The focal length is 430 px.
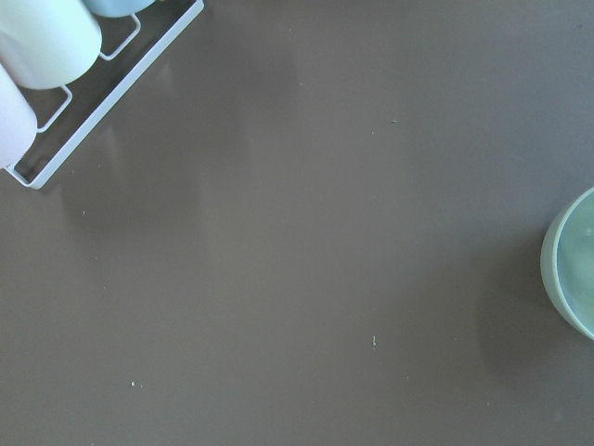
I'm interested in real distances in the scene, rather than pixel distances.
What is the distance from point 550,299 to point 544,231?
0.198 feet

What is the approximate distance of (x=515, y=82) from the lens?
0.401m

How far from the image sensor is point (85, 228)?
1.280ft

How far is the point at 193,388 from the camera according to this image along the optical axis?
37.5 centimetres

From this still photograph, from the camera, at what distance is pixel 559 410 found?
373 millimetres

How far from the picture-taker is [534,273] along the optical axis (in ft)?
1.262

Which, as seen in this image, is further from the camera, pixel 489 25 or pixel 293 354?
pixel 489 25

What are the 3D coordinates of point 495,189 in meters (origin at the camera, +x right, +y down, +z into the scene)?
(0.179, -0.033, 0.391)

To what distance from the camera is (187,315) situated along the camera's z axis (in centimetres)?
38.2

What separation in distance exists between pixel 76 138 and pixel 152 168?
0.076m

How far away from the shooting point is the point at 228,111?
40.1 cm

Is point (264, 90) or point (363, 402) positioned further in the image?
point (264, 90)

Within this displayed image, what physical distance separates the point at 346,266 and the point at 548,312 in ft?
0.599

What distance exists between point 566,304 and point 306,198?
23.5 cm

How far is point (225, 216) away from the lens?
1.282ft

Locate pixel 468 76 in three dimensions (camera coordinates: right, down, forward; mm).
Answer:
(159, -139, 402)

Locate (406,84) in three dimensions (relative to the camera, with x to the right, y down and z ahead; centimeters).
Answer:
(10.1, -13.2, 40.2)

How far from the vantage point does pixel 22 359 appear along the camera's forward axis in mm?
378

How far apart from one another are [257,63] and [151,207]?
16.6cm

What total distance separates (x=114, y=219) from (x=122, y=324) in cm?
9.4
